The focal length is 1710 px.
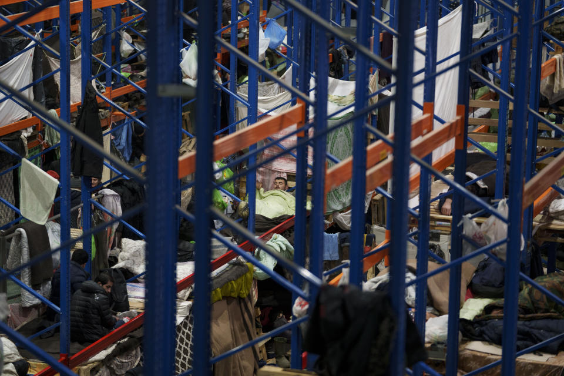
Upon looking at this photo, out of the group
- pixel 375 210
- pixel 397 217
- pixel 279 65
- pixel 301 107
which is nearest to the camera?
pixel 397 217

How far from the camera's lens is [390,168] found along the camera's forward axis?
1107 cm

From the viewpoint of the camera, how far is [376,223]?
2593 centimetres

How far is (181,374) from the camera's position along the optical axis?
1446cm

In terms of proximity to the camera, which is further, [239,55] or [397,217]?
[239,55]

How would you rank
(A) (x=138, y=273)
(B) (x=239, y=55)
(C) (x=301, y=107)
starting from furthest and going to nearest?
(A) (x=138, y=273), (C) (x=301, y=107), (B) (x=239, y=55)

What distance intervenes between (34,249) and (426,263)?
6.87 meters

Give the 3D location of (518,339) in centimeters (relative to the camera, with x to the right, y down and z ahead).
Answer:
(194, 124, 1403)

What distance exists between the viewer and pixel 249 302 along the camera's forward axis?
19.6m

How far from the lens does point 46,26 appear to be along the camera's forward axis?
31.5 metres

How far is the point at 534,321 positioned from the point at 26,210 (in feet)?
18.5

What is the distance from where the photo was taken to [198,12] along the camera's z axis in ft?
25.2

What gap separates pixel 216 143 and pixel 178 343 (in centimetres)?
852

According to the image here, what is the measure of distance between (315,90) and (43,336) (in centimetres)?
773

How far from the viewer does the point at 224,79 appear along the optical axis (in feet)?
108

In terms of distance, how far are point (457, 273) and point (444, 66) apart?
334 inches

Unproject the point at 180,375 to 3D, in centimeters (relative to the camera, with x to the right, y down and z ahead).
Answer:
(-85, 157, 1431)

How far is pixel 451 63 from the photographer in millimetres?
20414

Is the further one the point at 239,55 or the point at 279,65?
the point at 279,65

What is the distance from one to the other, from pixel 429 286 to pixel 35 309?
5.30m

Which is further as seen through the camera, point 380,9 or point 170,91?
point 380,9

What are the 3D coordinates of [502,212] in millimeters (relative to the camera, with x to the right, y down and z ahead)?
(1468, 163, 11410)

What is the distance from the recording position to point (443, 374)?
47.3 ft
